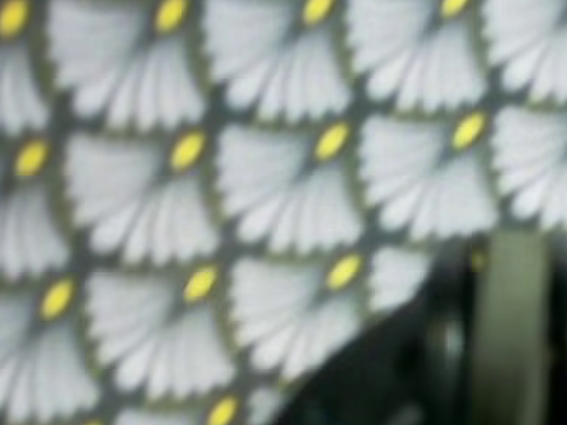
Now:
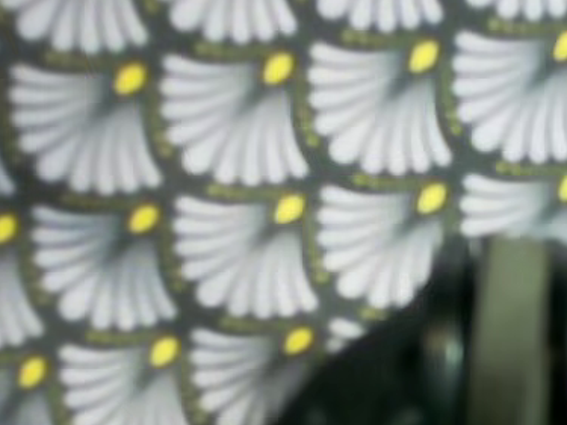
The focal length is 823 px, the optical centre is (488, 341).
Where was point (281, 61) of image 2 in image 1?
out of view
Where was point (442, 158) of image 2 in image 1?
out of view
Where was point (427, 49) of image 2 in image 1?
out of view
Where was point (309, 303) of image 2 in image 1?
[38, 117]
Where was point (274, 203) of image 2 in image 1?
out of view
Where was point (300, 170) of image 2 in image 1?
out of view
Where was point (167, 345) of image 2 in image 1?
out of view
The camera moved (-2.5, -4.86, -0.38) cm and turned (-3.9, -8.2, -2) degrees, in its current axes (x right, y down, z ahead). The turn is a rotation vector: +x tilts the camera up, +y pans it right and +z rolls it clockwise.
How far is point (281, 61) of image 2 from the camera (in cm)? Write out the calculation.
Same point in image 1: out of view, so can't triangulate
Depth ≈ 15.9 cm
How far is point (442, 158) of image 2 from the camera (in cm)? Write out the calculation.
Same point in image 1: out of view, so can't triangulate
Depth ≈ 16.4 cm
